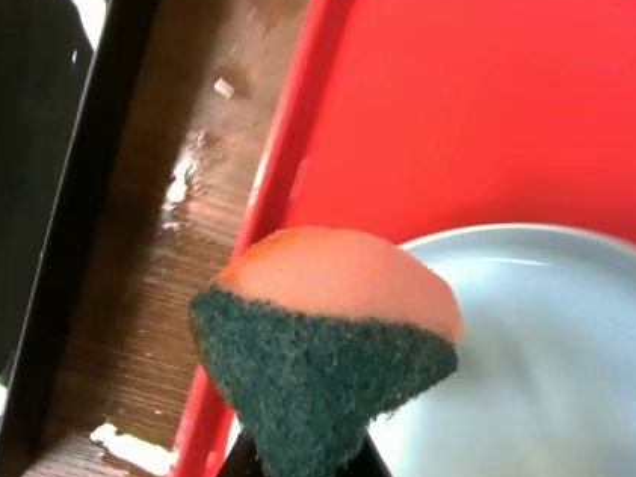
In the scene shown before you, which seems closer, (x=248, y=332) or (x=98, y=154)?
(x=248, y=332)

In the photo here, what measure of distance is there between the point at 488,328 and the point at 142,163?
13.9cm

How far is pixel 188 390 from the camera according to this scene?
184 millimetres

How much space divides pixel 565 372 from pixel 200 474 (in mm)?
141

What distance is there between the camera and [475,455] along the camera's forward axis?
0.590 ft

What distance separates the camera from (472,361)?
0.582 ft

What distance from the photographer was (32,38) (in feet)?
0.579

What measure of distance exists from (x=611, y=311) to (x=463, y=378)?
5.7 centimetres

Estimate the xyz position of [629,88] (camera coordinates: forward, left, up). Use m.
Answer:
(0.171, -0.107, 0.052)

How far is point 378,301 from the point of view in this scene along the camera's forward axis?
2.83 inches

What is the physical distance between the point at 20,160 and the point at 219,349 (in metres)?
0.153

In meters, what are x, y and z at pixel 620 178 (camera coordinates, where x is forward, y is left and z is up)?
(0.173, -0.105, 0.021)

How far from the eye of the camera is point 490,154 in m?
0.174

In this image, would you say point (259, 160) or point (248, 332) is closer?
point (248, 332)

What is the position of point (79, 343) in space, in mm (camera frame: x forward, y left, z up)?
(185, 92, -40)

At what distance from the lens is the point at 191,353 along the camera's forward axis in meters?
0.183

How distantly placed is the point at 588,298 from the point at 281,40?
142mm

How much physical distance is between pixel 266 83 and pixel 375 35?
0.041m

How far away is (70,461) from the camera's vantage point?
0.188 m

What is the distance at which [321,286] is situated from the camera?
0.230ft

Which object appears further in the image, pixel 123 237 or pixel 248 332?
pixel 123 237
